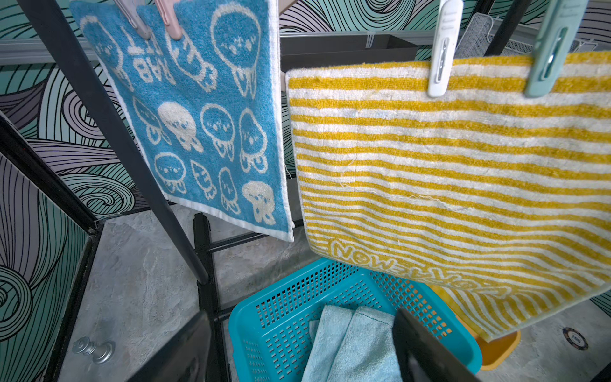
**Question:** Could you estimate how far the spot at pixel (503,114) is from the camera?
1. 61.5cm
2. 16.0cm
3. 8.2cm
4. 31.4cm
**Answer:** 2

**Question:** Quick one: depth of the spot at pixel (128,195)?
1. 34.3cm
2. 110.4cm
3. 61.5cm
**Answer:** 3

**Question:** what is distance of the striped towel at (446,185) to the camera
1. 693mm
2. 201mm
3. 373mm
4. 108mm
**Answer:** 2

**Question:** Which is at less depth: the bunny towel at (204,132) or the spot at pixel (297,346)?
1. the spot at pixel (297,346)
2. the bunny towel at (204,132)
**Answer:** 2

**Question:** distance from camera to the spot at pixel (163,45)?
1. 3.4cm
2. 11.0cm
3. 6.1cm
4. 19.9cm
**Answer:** 4

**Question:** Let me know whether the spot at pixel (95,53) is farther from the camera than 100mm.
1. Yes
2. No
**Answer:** 1

